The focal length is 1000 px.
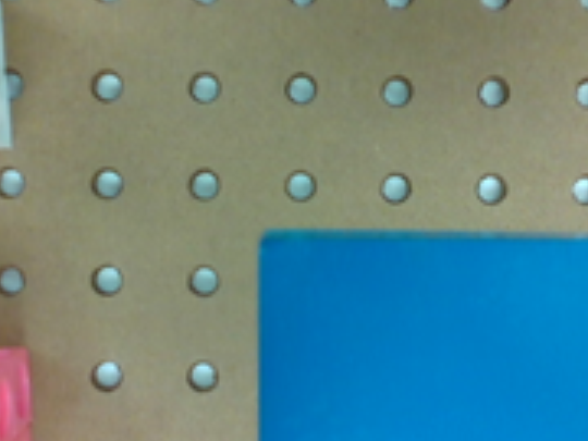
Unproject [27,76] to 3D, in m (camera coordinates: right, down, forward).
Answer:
(-0.066, -0.036, 0.249)

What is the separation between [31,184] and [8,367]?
47mm

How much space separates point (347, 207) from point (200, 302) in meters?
0.044

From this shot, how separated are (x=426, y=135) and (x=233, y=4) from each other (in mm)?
59

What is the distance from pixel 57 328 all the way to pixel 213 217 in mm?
48

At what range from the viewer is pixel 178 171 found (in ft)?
0.825

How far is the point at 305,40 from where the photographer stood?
0.828 feet

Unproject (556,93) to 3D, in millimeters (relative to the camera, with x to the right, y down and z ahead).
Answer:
(66, -32, 256)

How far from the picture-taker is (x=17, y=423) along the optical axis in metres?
0.238

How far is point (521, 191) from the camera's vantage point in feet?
0.841

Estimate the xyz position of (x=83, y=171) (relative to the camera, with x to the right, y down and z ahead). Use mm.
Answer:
(-53, -12, 250)

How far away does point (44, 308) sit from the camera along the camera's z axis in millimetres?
251

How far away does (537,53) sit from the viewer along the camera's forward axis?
25.6cm

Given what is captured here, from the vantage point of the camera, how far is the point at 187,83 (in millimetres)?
251

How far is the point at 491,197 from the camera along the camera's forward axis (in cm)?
25.8

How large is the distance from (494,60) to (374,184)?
4.4 centimetres

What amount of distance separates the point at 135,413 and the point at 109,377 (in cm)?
1.1

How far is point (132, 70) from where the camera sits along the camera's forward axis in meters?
0.250
